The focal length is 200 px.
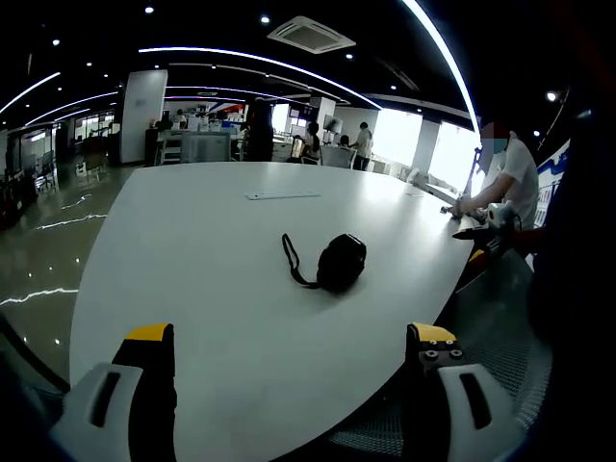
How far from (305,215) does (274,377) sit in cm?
46.3

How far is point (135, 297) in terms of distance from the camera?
21.6 centimetres

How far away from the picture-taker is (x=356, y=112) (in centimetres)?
606.9

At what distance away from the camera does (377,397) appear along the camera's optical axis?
0.17 meters

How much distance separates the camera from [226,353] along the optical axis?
19.8 cm

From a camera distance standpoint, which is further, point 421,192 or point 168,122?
point 168,122

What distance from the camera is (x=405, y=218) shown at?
31.39 inches

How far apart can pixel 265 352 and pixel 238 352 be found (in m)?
0.03

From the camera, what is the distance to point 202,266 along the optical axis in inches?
12.47

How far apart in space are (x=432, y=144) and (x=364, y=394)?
6.34 m

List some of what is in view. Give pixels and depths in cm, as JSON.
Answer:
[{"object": "tape measure", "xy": [341, 260], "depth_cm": 31.0}]

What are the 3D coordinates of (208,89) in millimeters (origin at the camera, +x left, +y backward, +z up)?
(3026, -4886, 4808)

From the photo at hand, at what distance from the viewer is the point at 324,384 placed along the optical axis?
186mm

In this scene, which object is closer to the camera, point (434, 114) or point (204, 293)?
point (204, 293)

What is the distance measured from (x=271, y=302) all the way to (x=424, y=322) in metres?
0.27

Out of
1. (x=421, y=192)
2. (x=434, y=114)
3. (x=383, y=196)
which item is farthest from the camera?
(x=434, y=114)

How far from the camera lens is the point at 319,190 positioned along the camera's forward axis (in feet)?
2.83

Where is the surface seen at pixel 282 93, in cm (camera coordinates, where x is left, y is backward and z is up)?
(66.6, -617.9, 523.0)
